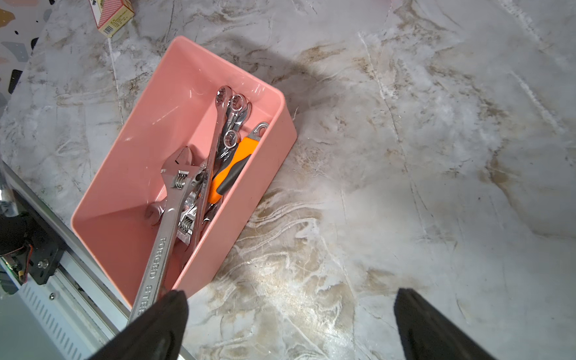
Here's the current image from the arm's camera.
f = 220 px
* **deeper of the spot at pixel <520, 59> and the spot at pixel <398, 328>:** The spot at pixel <520, 59>
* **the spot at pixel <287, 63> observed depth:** 288 mm
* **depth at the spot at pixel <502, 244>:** 199 mm
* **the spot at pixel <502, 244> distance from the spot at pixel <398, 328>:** 178 mm
